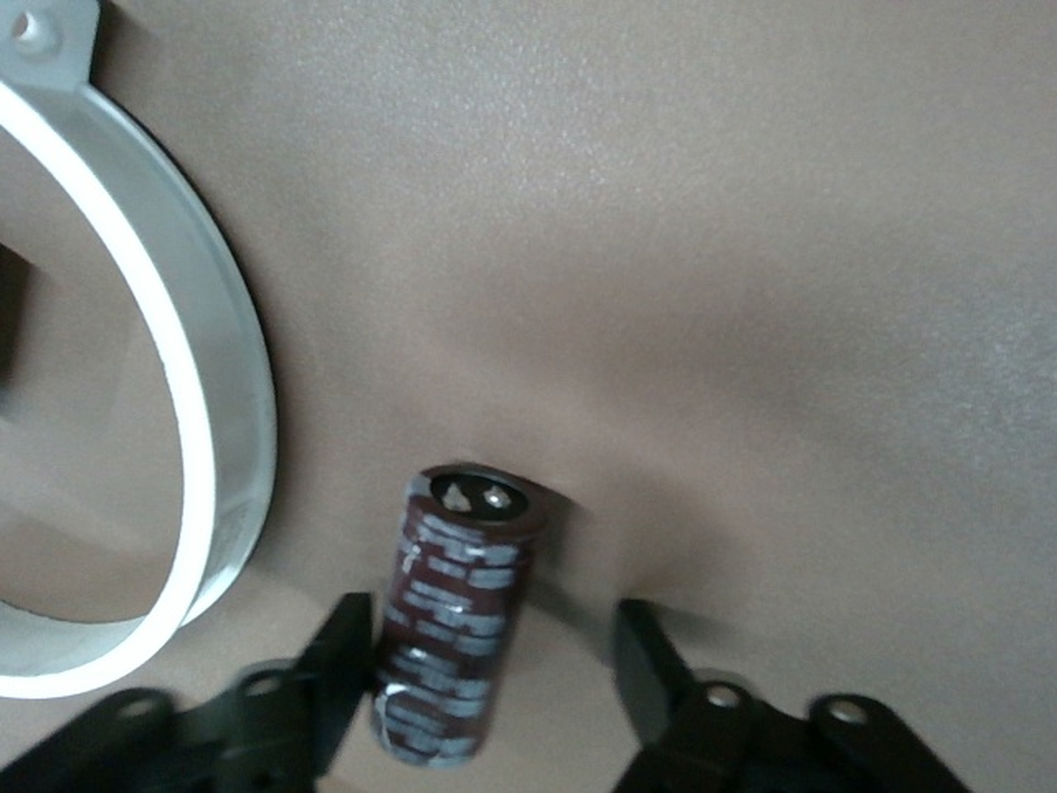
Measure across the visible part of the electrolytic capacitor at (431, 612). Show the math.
Physical span: about 2.8 cm
Edges: (385, 603), (514, 628)
Apparent span = sqrt((514 - 385)^2 + (628 - 603)^2) = 131 px
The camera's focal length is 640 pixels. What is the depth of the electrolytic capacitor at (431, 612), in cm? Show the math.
Depth = focal length * physical span / apparent span = 640 * 2.8 / 131 = 13.7 cm
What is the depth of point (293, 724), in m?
0.10
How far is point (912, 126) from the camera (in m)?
0.11
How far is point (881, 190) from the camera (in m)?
0.12
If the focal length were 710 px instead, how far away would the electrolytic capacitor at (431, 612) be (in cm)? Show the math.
Depth = focal length * physical span / apparent span = 710 * 2.8 / 131 = 15.2 cm
